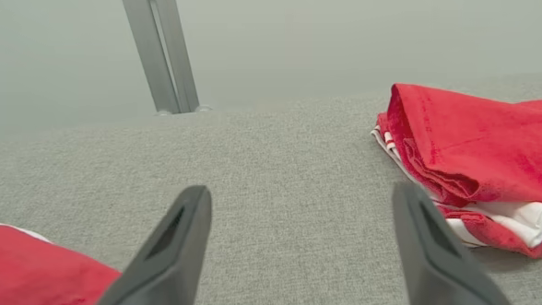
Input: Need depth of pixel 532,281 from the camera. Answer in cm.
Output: Roughly 23 centimeters from the viewpoint.
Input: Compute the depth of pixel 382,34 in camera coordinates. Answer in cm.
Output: It's 72 centimeters away.
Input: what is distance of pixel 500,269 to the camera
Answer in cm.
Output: I'd estimate 24 centimeters.
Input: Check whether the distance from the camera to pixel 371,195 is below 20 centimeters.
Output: no
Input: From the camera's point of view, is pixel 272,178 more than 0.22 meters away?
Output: yes
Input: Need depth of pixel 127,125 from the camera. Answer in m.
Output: I'd estimate 0.47 meters.
